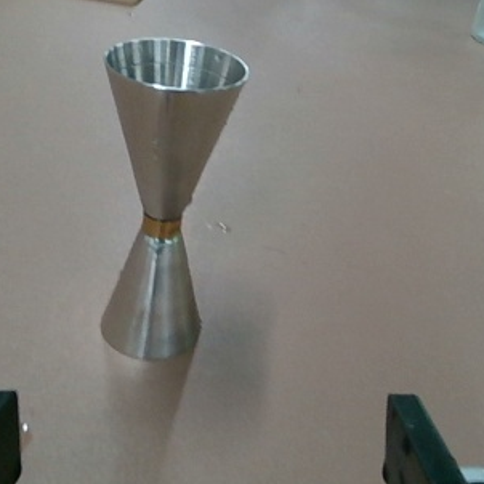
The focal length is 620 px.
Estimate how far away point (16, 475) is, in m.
0.15
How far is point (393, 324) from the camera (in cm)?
28.1
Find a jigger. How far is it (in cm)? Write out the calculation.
Pixel: (151, 322)
Endpoints: (171, 355), (177, 41)
Size in pixels = √((177 - 171)² + (355 - 41)²) = 314 px
Actual size ≈ 12.0 cm
Distance = focal length × actual size / size in pixels = 620 × 12.0 / 314 = 23.7 cm
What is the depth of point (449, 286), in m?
0.31
